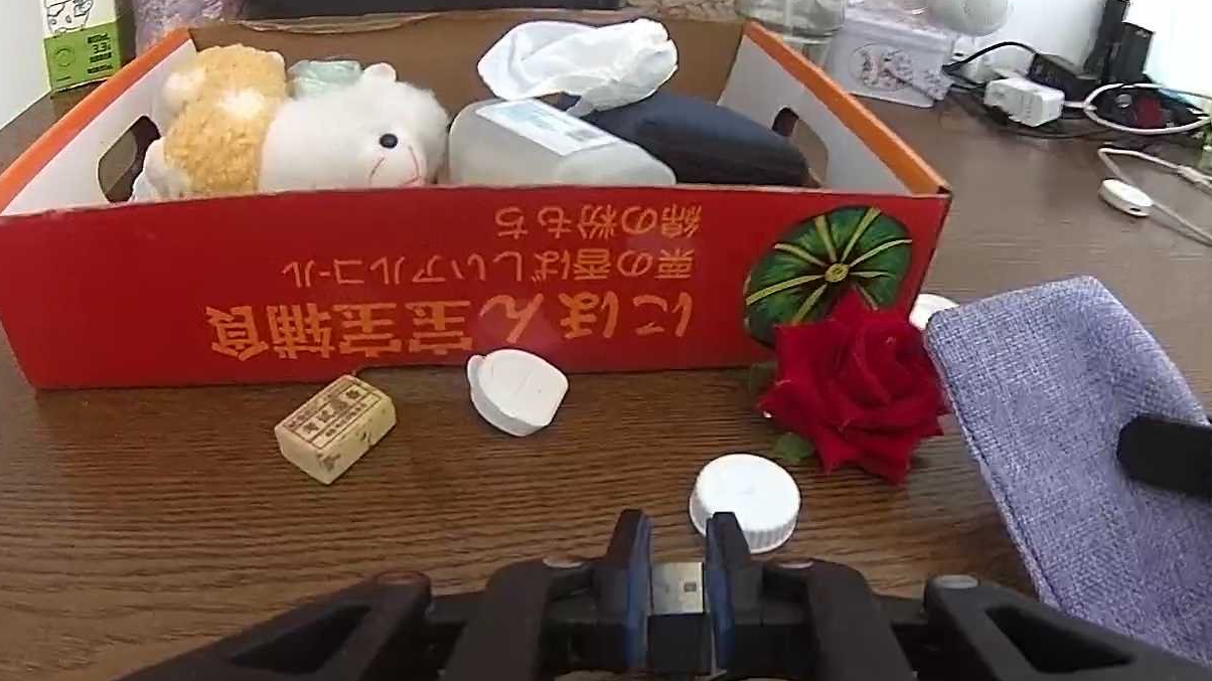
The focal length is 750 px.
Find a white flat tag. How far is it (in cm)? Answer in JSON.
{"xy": [518, 389], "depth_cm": 22.3}
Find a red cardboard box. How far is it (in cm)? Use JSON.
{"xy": [364, 292], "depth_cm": 20.8}
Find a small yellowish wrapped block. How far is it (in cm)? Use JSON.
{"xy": [335, 440], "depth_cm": 19.4}
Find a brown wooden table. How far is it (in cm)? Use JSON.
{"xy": [134, 525], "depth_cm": 16.9}
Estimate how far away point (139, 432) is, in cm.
19.6
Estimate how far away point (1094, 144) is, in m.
0.60
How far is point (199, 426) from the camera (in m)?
0.20
